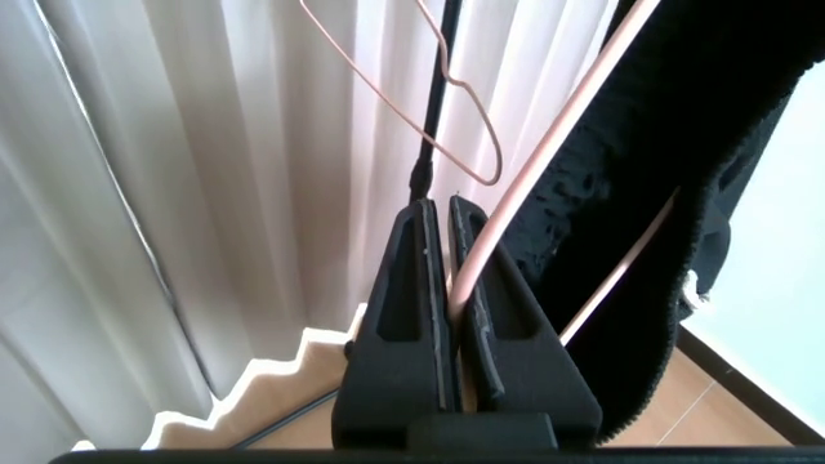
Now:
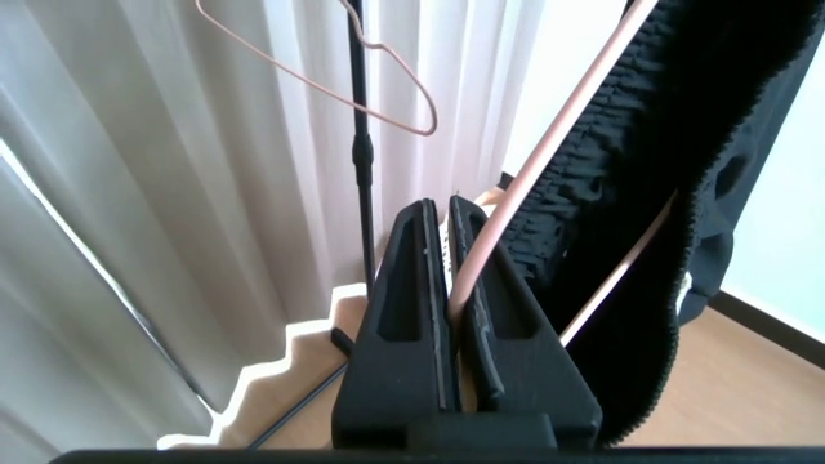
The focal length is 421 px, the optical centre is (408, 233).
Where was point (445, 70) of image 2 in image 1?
[518, 108]
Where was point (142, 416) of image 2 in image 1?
[147, 388]
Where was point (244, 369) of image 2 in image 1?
[252, 361]
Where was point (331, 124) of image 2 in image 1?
[395, 141]
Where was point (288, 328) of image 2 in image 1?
[305, 331]
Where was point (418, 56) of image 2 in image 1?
[496, 84]
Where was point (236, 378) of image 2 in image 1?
[242, 369]
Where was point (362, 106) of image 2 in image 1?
[432, 136]
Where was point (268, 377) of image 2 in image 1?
[274, 375]
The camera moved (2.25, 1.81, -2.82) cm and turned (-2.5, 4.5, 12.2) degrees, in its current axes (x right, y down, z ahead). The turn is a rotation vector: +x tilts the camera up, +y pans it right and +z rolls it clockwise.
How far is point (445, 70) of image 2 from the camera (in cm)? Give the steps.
Same point in image 1: (518, 108)
Lens distortion: small
Corrected for the turn = (518, 108) rotated by (2.5, -4.5, -12.2) degrees = (454, 73)
Parallax in x = 454 - 445 = 9 px, too small to triangulate
Depth by eye ≈ 108.1 cm
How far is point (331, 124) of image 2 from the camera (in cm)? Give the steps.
Same point in image 1: (395, 141)
Lens distortion: small
Corrected for the turn = (395, 141) rotated by (2.5, -4.5, -12.2) degrees = (340, 129)
Parallax in x = 340 - 331 = 9 px, too small to triangulate
Depth by eye ≈ 88.2 cm
